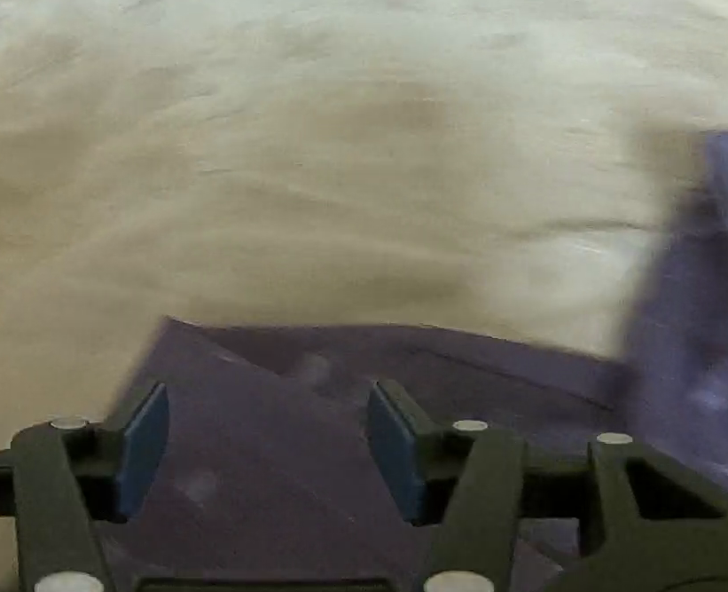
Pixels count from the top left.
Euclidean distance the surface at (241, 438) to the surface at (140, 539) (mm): 48
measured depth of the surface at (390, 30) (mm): 431
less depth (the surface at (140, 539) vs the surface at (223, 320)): surface at (140, 539)
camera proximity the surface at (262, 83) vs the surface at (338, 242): surface at (338, 242)
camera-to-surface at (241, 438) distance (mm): 206
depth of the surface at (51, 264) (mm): 266
